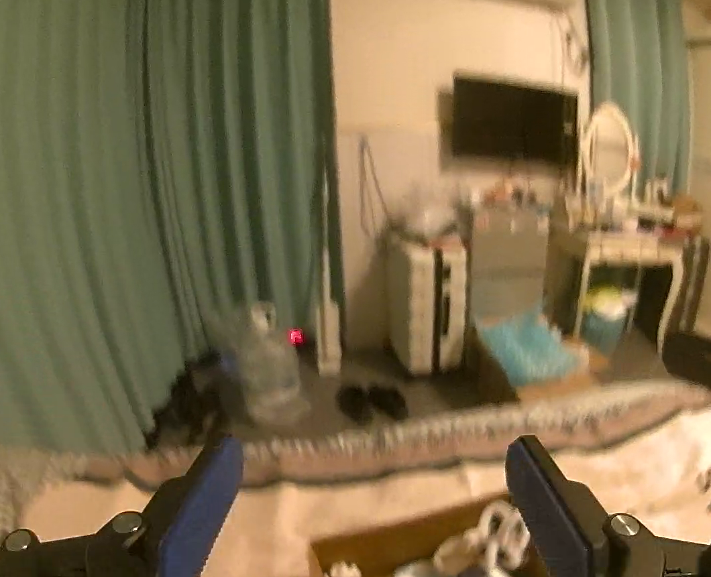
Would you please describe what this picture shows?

It shows a slightly blurry view of a lived-in room from behind two gripper fingers, with green curtains, furniture and various belongings along the far wall, and an open box on a cream cover in the foreground.

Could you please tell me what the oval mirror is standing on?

The oval mirror is on the white dressing table with curved legs.

Give the depth of pixel x=225, y=179 relative to the camera. (in m)

about 1.94 meters

How far does the camera sit from pixel x=202, y=279, in m?

about 2.05 meters

Estimate the camera's range to pixel x=192, y=325. (in m)

about 2.09 meters

Work out how far pixel x=66, y=181 is from the camera's viewpoint. (in m)

about 1.07 meters

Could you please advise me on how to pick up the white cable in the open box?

Grip a loop of the cable gently and lift it slowly, so that it doesn't snag on the other things in the box.

